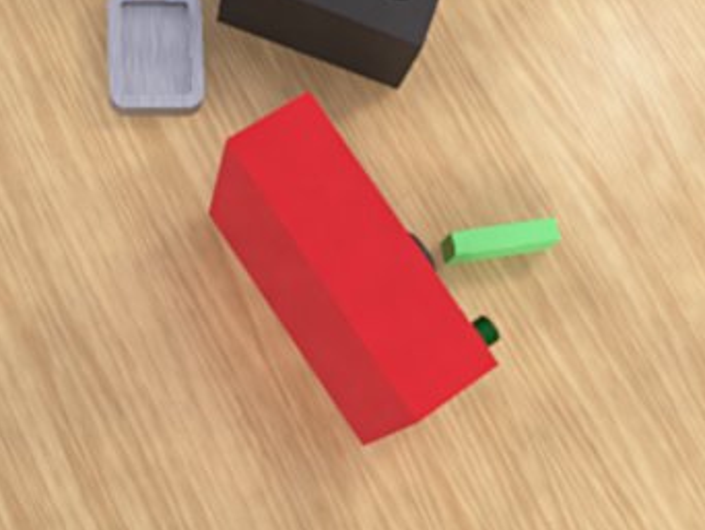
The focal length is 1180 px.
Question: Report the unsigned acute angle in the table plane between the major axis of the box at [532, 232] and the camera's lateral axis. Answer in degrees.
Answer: 11°.

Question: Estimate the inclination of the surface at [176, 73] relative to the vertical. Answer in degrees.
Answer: 90°.

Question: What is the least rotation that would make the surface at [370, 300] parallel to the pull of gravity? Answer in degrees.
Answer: 90°.

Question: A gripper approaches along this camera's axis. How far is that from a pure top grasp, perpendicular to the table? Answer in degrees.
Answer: 17°.

